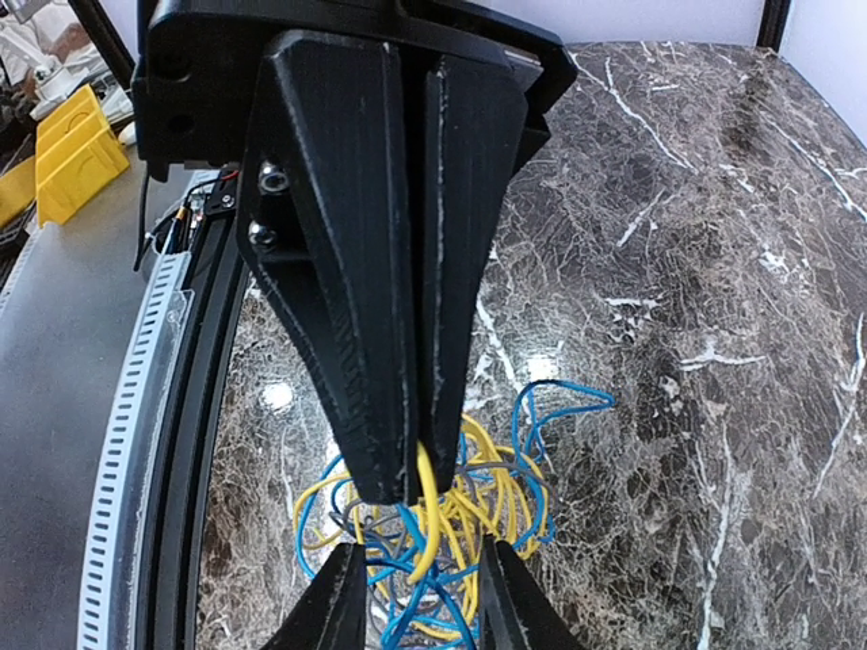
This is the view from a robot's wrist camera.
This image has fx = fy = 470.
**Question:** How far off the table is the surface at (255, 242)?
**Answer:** about 22 cm

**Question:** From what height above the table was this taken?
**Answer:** about 29 cm

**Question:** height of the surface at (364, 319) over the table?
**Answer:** about 23 cm

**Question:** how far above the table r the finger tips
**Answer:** about 18 cm

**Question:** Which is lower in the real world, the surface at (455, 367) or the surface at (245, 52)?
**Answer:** the surface at (455, 367)

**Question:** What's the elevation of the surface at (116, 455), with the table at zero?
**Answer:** about 0 cm

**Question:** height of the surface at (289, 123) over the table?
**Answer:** about 25 cm

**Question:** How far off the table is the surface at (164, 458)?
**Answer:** about 0 cm

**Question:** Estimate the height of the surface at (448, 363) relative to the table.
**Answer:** about 22 cm

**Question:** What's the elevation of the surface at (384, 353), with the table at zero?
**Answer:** about 23 cm

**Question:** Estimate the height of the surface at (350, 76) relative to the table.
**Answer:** about 25 cm

